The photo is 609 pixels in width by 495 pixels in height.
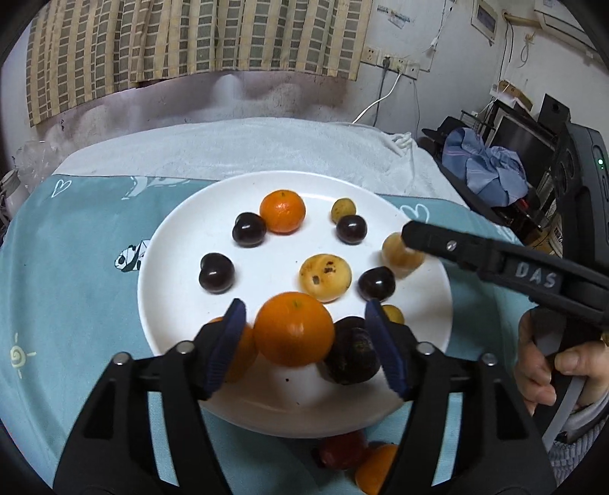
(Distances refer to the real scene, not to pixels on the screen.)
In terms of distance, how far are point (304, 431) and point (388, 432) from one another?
0.073m

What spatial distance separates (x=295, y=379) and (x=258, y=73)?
97.9 cm

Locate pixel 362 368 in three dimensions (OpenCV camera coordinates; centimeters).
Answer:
(3.5, 7.6, 12.3)

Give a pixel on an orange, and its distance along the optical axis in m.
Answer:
[293, 328], 0.112 m

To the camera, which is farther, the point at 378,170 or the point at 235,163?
the point at 378,170

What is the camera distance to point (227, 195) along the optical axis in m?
0.233

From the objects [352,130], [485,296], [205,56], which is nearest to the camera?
[485,296]

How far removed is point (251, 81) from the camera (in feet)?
2.466

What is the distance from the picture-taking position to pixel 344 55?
2.144ft

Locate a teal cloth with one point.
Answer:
(76, 259)

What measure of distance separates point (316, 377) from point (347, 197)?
0.194 m

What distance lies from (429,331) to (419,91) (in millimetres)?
1250

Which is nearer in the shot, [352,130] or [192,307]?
[192,307]

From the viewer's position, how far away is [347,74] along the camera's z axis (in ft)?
2.308

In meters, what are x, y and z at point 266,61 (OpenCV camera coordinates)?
(-0.134, -0.639, 0.636)

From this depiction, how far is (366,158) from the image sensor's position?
389 millimetres

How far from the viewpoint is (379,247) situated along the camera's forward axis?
0.775 ft

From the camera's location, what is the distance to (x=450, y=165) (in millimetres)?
848

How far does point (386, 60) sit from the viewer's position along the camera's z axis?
2.571 feet
